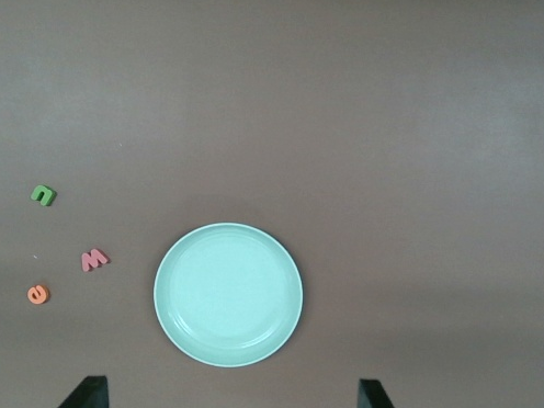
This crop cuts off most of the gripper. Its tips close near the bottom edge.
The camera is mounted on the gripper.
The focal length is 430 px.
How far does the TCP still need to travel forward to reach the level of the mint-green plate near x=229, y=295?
16.3 in
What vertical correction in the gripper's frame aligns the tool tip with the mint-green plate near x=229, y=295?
2.9 in down
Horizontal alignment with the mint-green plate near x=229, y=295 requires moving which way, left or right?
left
